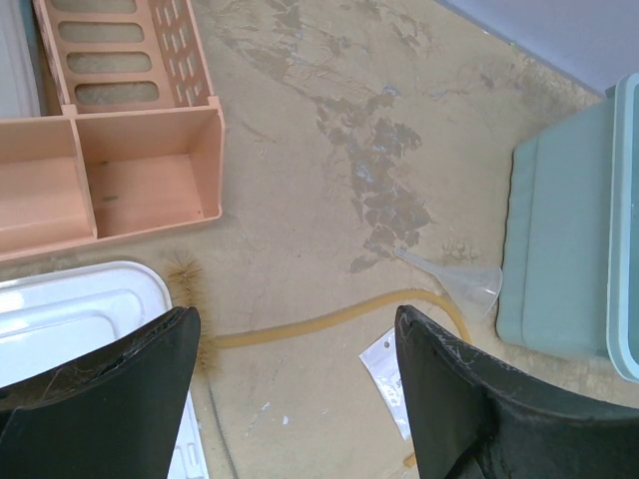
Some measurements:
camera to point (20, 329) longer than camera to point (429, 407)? Yes
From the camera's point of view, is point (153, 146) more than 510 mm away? No
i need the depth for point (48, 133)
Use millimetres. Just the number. 236
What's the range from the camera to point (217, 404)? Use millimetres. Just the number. 324
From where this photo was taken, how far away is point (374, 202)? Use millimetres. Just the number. 422
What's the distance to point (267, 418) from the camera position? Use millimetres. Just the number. 341
